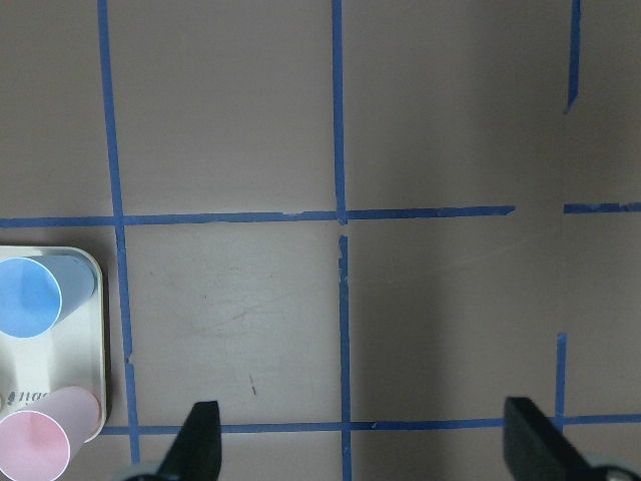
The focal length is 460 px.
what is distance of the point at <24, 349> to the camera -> 51.5 cm
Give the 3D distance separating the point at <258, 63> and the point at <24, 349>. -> 40.5 cm
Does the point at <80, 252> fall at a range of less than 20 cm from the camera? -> no
